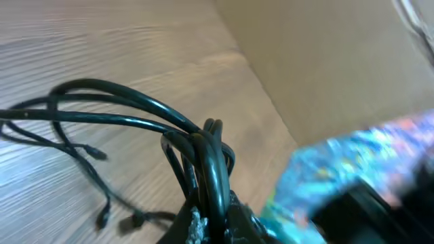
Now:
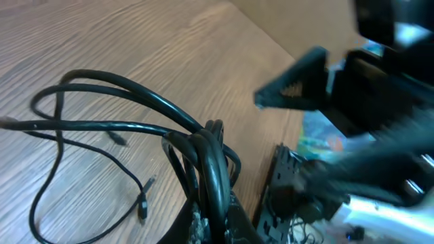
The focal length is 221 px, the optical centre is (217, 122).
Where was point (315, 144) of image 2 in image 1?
[282, 212]
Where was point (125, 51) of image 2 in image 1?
[128, 65]
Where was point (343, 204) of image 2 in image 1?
out of view
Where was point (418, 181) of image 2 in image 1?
out of view
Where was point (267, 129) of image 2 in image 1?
[238, 185]
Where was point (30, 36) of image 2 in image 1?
[42, 20]
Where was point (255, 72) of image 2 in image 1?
[245, 126]
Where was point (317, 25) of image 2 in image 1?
[312, 102]
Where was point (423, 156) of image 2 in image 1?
out of view
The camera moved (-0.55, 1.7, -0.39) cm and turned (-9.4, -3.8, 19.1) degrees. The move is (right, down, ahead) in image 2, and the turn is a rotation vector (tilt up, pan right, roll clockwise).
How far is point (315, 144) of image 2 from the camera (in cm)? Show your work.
Match in image 1: (282, 212)
Lens distortion: small
Corrected for the turn = (282, 212) rotated by (9.4, 3.8, -19.1) degrees = (315, 147)
Parallax in y = 147 - 144 = 3 px, too small to triangulate
Depth by eye ≈ 103.5 cm
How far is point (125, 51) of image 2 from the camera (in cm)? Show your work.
Match in image 1: (128, 65)
Lens distortion: small
Corrected for the turn = (128, 65) rotated by (9.4, 3.8, -19.1) degrees = (121, 58)
Parallax in y = 58 - 51 = 7 px, too small to triangulate
Depth by eye ≈ 45.6 cm
